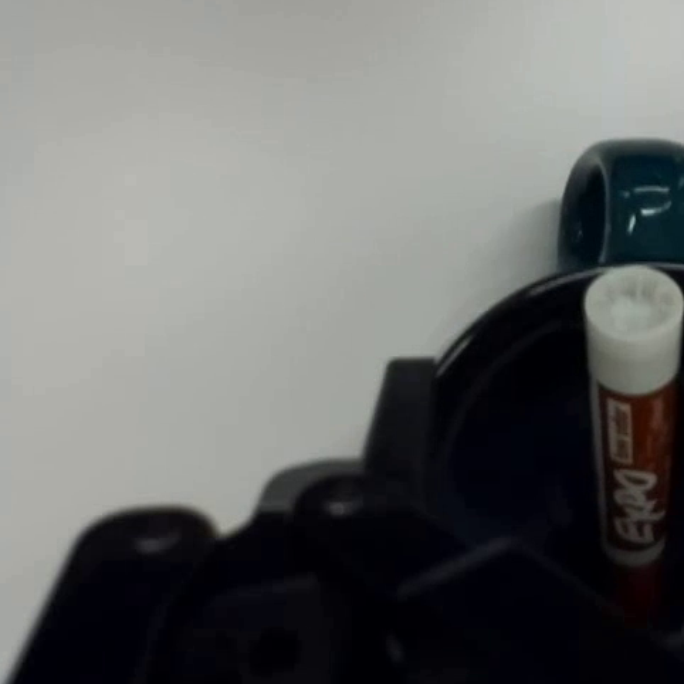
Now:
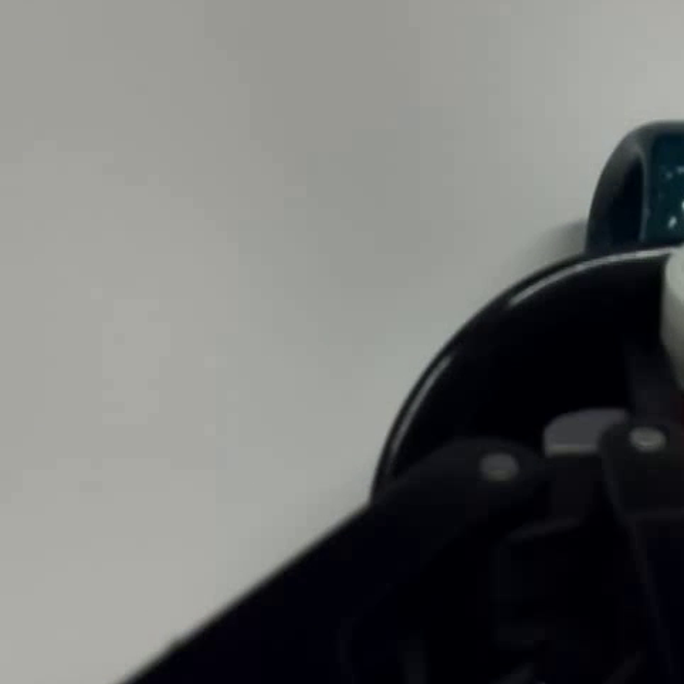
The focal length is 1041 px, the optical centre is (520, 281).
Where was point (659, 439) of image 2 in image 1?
on the gripper
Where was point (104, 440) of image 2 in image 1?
[172, 387]
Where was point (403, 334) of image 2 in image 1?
[422, 292]
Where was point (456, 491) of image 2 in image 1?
on the gripper
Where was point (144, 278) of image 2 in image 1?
[198, 249]
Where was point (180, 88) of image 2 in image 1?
[221, 79]
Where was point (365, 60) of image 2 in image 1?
[383, 50]
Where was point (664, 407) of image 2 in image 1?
on the gripper
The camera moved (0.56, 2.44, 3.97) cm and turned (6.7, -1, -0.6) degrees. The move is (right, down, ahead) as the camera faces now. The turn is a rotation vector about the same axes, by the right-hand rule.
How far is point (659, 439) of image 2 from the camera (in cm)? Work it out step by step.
Same point in image 1: it moves with the camera, so can't triangulate
Estimated depth ≈ 12.7 cm
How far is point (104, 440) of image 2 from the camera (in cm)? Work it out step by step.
Same point in image 1: (172, 387)
Lens distortion: small
With the camera's turn undone = (172, 387) rotated by (-6.7, 1, 0.6) degrees = (184, 507)
Shift in x = 184 - 104 = 80 px
Pixels from centre = 184 - 520 = -336 px
Depth = (focal length * move right - pixels from centre * move ahead) / shift = (1041 * 0.56 - (-336) * 3.97) / 80 = (582.96 - (-1333.92)) / 80 = 1916.88 / 80 = 24.0 cm
